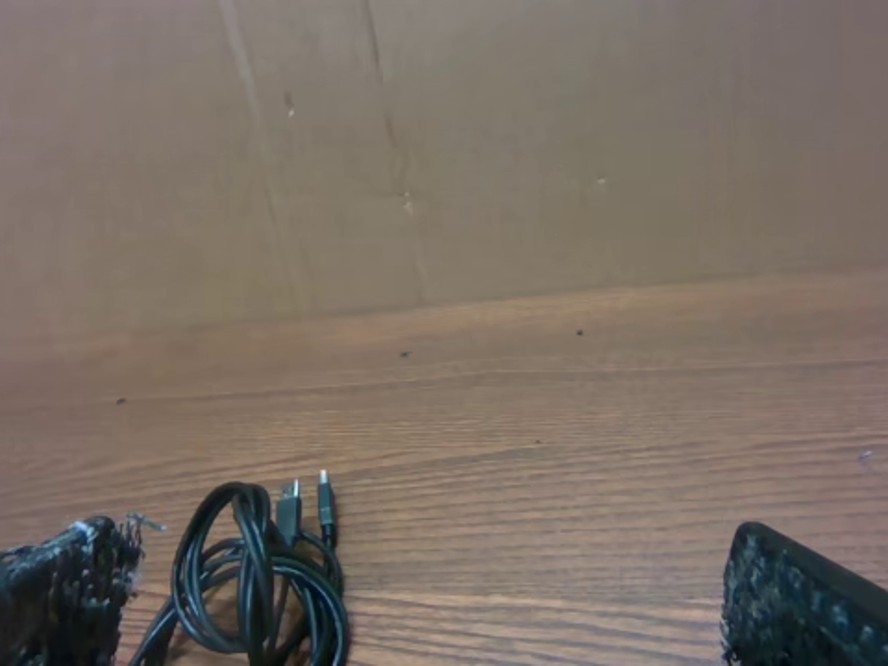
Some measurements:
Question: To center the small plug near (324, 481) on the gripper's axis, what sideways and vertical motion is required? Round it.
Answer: 7 centimetres to the left, then 18 centimetres down

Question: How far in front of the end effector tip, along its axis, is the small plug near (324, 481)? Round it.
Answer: roughly 24 centimetres

